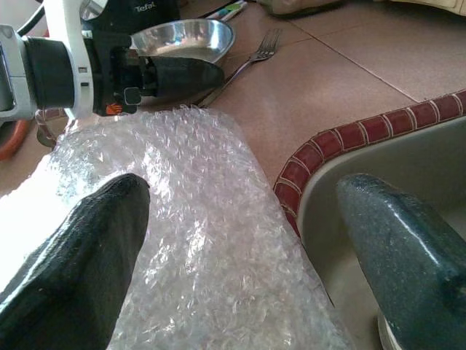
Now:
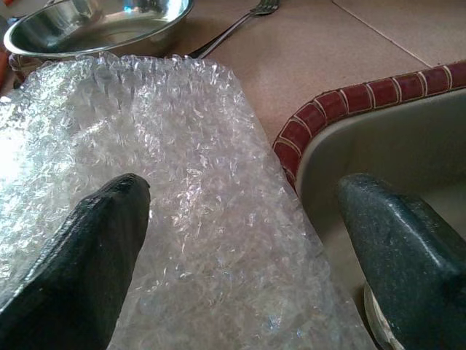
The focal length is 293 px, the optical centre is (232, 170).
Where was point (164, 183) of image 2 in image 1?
[173, 221]
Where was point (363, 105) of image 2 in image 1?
[357, 141]
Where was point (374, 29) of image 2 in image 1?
[364, 70]
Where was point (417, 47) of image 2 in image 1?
[405, 85]
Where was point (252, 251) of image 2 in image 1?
[254, 284]
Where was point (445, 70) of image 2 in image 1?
[432, 104]
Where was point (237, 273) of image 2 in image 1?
[241, 305]
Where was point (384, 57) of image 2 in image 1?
[374, 95]
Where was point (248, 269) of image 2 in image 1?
[251, 301]
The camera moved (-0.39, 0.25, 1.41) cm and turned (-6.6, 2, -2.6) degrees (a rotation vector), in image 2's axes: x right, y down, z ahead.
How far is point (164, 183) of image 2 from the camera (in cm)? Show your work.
Same point in image 1: (173, 221)
Lens distortion: small
Corrected for the turn = (173, 221) rotated by (6.6, -2, 2.6) degrees = (162, 184)
Disparity in x = 162 − 164 = -2 px, too small to triangulate
Depth ≈ 11.9 cm
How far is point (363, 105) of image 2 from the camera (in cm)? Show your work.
Same point in image 1: (357, 141)
Lens distortion: small
Corrected for the turn = (357, 141) rotated by (6.6, -2, 2.6) degrees = (349, 113)
Disparity in x = 349 − 363 = -14 px
Pixels from centre = 349 − 232 = 117 px
Depth = (focal length × move right − pixels from centre × move ahead) ÷ disparity = (293 × (-0.39) − 117 × 1.41) ÷ (-14) = (-114.27 − 164.97) ÷ (-14) = -279.24 ÷ (-14) = 19.9 cm
